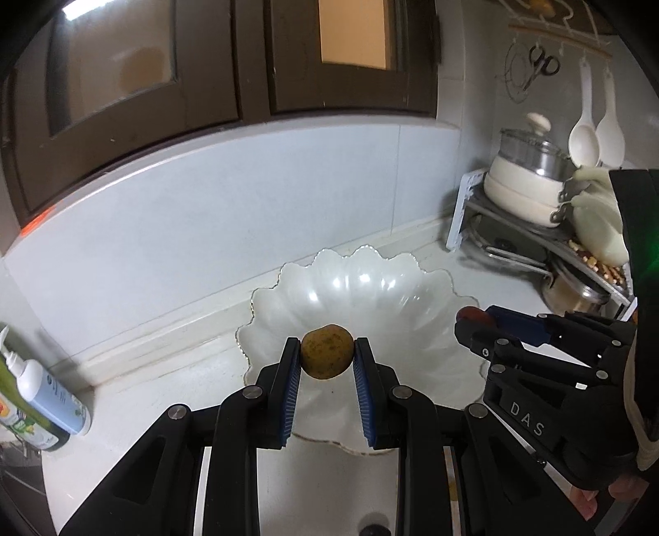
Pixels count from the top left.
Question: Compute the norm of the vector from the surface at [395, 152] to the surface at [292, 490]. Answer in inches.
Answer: Around 18.2 inches.

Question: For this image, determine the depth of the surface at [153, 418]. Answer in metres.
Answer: Its depth is about 0.233 metres.

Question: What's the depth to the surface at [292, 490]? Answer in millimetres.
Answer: The depth is 187 millimetres.

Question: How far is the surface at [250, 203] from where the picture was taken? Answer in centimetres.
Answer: 28.5 centimetres.

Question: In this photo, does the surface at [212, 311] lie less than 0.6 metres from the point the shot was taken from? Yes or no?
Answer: Yes

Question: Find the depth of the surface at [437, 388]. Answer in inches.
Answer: It's 10.0 inches away.

